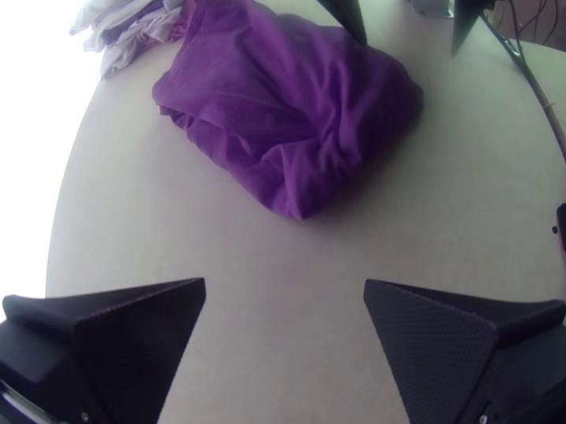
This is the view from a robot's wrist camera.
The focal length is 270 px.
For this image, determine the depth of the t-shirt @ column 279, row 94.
About 0.218 meters

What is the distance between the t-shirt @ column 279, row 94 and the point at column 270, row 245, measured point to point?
About 0.130 meters

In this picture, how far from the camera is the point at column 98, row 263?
About 0.298 meters

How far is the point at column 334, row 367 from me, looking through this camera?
About 0.181 meters

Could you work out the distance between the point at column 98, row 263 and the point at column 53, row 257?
About 0.175 meters

